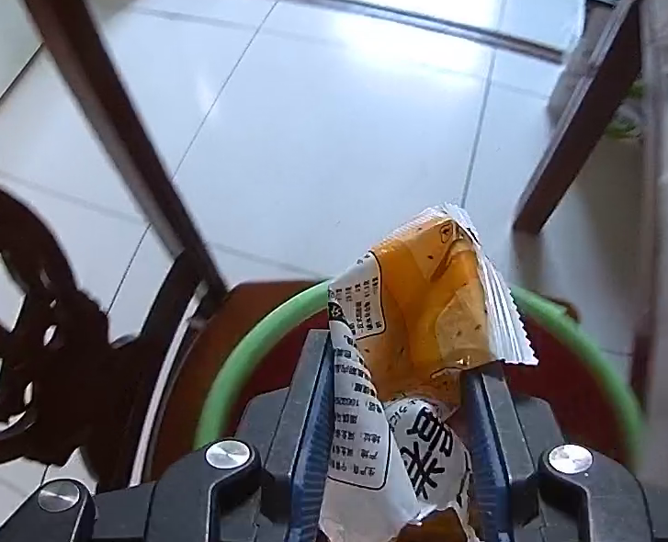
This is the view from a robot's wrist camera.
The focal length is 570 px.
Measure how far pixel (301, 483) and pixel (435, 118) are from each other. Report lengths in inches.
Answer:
48.5 inches
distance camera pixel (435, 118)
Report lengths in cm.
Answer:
123.4 centimeters
